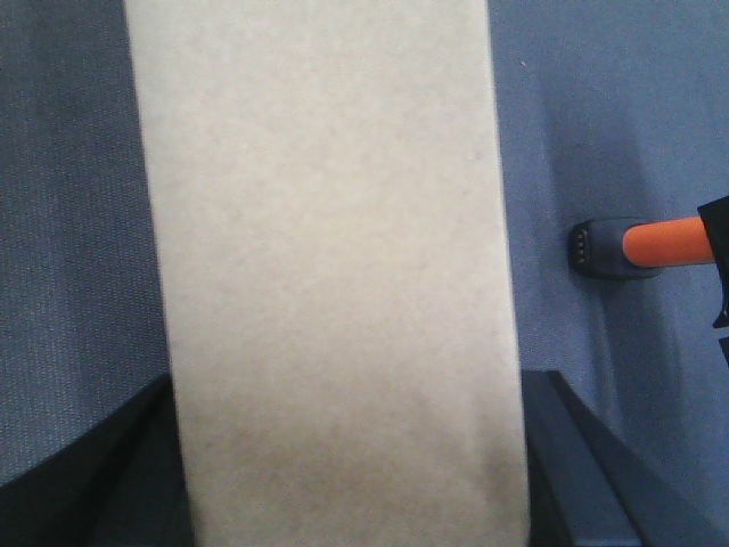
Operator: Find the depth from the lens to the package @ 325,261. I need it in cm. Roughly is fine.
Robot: 8
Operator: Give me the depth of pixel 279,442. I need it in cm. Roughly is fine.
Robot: 8
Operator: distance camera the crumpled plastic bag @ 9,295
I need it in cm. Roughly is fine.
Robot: no crumpled plastic bag in this image
